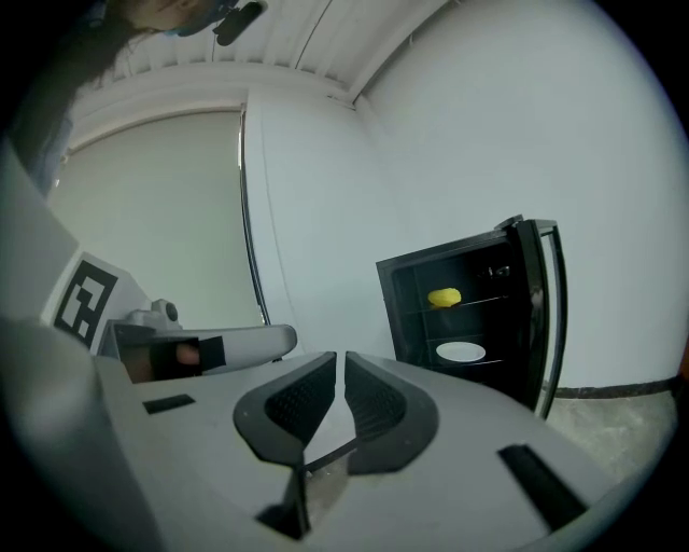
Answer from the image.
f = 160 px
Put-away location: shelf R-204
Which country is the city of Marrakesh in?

Morocco

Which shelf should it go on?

R-204

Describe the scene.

A gripper with dark jaws points toward a white-walled corner of a room. To the right is a small black cabinet with its door open, holding a yellow item on one shelf and a white oval item below it. A black-and-white square marker is on the left.

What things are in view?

Gripper, open black cabinet, yellow item, white oval item, walls

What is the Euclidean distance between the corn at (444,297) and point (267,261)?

0.673 m

